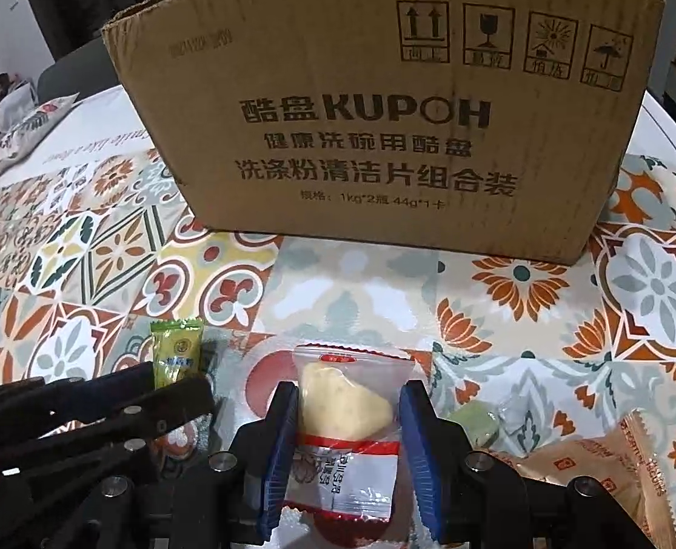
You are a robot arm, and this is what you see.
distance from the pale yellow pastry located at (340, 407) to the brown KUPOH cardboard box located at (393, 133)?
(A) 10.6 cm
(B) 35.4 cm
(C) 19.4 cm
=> (A) 10.6 cm
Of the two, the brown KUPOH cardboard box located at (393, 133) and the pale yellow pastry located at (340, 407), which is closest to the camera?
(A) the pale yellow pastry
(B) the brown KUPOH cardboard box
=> (A) the pale yellow pastry
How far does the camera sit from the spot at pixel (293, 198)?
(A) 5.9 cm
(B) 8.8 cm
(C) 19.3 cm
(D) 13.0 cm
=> (C) 19.3 cm
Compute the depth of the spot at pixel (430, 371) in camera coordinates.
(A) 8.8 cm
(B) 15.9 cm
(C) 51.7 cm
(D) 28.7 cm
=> (B) 15.9 cm
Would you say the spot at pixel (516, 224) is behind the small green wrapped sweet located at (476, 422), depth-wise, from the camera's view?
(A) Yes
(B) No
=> (A) Yes
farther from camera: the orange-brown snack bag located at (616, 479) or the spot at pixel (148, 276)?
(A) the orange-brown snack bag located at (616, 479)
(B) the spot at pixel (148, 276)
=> (B) the spot at pixel (148, 276)
